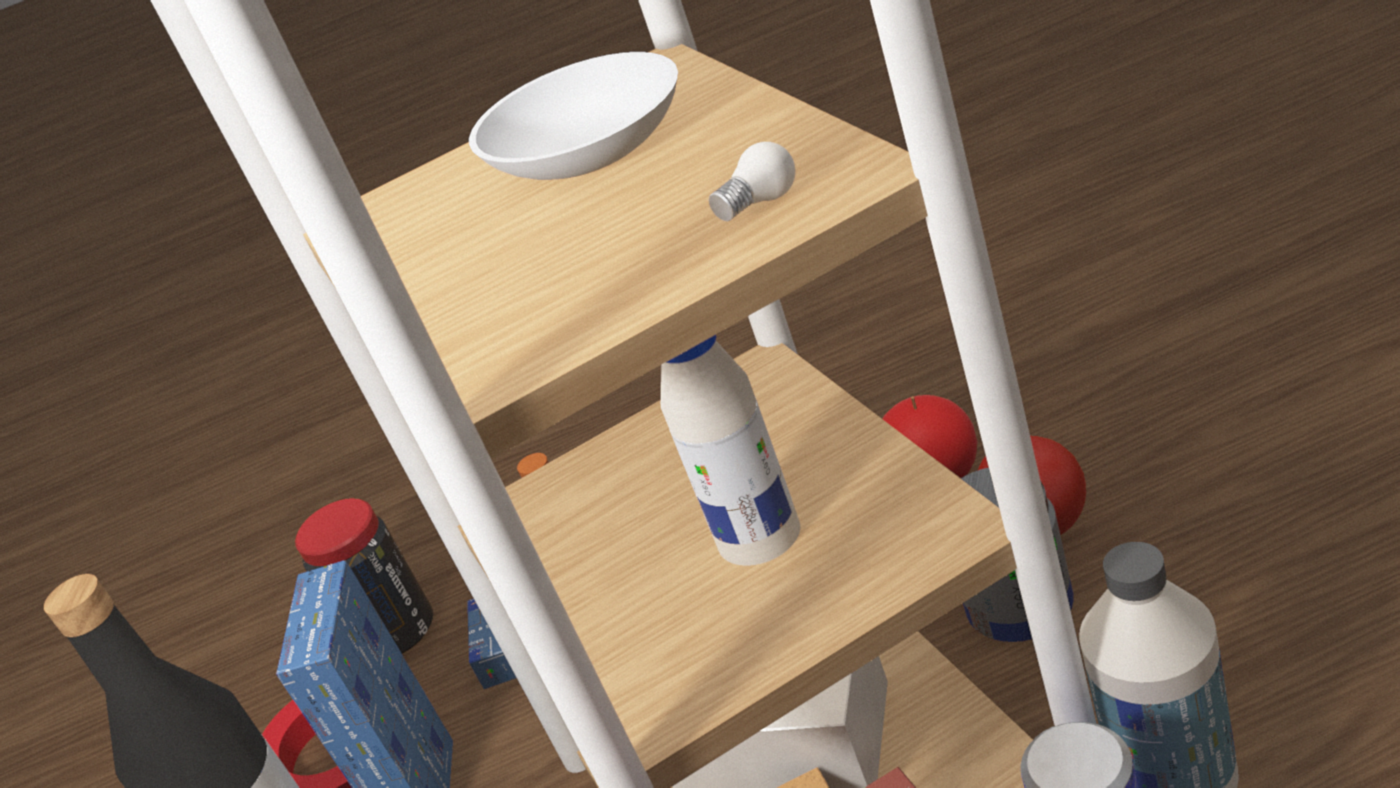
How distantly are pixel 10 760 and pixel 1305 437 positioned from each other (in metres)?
1.03

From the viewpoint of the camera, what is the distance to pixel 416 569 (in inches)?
48.32

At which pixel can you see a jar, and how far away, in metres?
(370,565), 1.095 metres

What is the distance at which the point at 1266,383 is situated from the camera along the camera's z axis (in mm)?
1089

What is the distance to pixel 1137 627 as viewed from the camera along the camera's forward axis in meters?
0.75

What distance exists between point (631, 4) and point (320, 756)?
55.63 inches

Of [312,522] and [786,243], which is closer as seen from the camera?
[786,243]

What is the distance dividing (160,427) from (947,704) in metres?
0.99

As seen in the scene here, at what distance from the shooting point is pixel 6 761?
1.19 metres

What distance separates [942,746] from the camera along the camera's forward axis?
889 mm

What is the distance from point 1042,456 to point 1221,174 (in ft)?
1.57

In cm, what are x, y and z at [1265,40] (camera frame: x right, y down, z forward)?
(57.9, -36.2, 151.0)

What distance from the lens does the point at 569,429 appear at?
1326 millimetres

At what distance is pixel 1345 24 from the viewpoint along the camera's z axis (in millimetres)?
1486

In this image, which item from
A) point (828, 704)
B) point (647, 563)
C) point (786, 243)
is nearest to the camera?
point (786, 243)

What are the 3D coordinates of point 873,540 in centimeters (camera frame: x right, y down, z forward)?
(8.8, 7.4, 74.6)

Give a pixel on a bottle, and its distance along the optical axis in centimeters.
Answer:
[728, 454], 71.9 centimeters

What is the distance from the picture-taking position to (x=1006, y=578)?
0.92m

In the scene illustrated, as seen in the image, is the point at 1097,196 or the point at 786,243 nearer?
the point at 786,243
